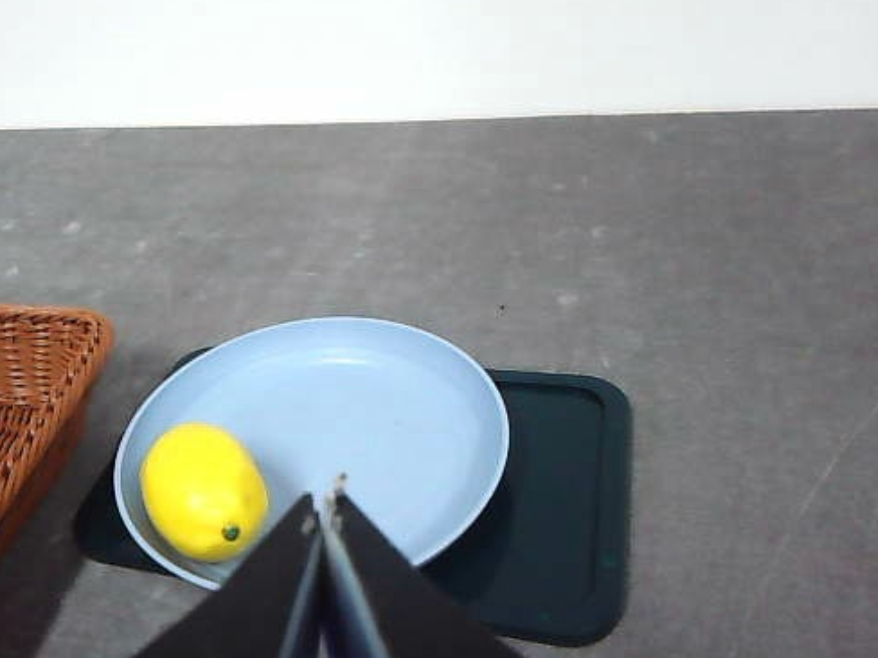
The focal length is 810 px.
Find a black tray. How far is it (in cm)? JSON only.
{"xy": [537, 569], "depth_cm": 35.9}
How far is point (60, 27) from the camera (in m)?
0.79
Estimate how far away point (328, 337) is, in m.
0.47
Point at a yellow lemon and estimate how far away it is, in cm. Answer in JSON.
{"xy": [206, 495], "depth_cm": 35.0}
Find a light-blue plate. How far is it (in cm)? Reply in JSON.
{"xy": [373, 401], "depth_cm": 44.5}
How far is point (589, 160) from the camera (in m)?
0.65
